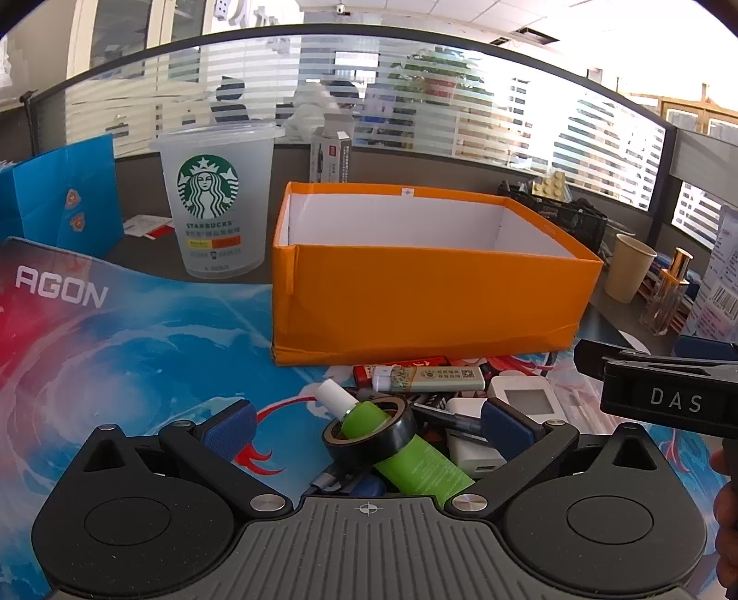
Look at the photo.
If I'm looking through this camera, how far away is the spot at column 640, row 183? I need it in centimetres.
51.8 centimetres
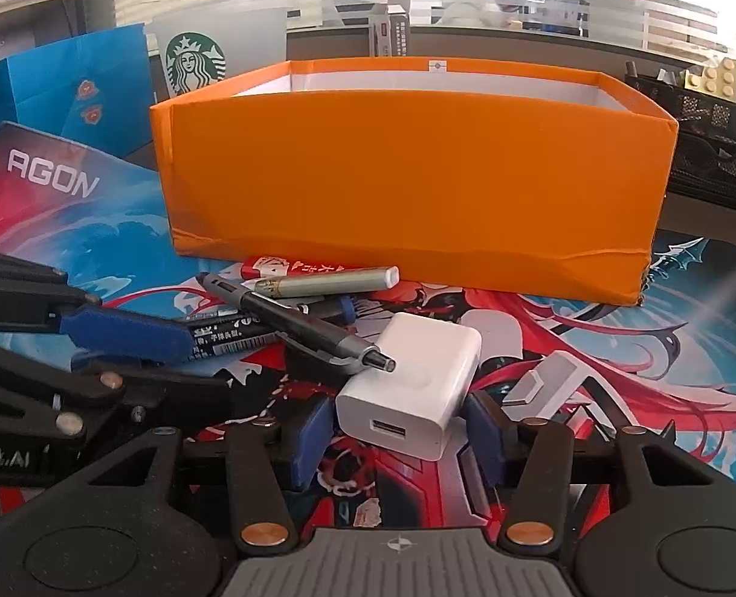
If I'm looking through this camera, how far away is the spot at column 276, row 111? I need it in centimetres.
20.9 centimetres
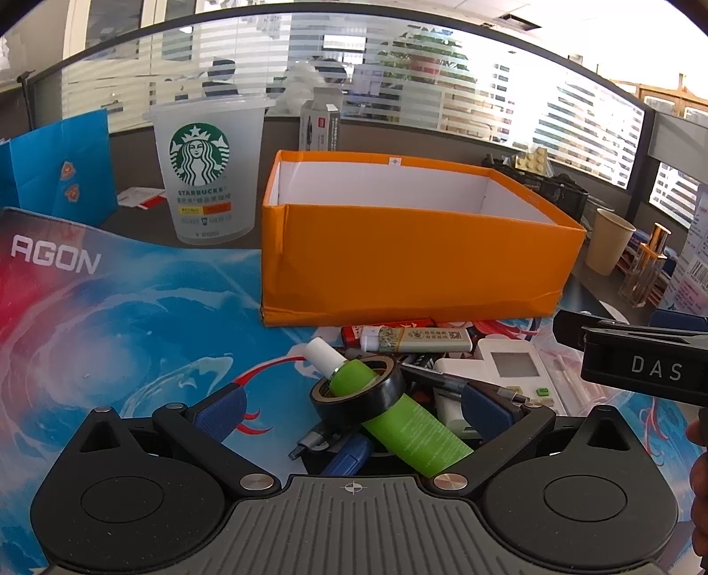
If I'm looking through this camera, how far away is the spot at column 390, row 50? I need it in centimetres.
42.6 centimetres
